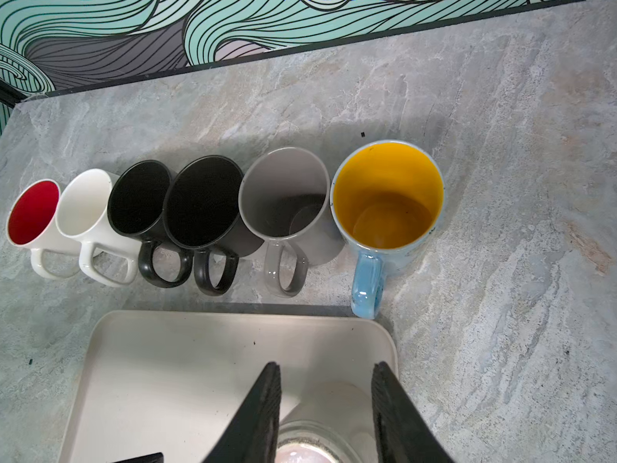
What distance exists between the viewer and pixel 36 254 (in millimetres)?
342

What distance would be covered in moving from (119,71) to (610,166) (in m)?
0.78

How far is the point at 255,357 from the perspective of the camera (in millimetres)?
296

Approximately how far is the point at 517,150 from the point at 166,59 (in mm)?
589

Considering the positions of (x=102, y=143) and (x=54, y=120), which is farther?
(x=54, y=120)

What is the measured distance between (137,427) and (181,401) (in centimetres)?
5.9

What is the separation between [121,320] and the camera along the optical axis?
1.178 feet

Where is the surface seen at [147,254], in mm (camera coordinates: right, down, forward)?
(-165, 22, 281)

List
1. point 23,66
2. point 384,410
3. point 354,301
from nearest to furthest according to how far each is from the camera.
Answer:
point 384,410
point 354,301
point 23,66

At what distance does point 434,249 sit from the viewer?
0.905ft

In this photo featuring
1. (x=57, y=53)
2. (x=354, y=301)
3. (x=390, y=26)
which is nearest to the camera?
(x=354, y=301)

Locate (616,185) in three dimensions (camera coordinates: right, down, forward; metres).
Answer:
(0.312, -0.044, 0.242)

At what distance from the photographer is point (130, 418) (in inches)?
12.55

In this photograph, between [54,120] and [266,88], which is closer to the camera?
[266,88]

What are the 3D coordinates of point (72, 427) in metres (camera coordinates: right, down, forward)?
(-0.278, 0.216, 0.330)

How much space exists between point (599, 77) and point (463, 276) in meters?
0.27

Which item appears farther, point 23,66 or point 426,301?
point 23,66

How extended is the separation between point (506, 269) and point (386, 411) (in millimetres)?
251

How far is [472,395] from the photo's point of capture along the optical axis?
232 millimetres

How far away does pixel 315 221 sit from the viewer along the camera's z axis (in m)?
0.20

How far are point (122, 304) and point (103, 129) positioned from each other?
1.029ft

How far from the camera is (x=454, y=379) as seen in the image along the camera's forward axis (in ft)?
0.79

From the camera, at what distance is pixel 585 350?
216 mm
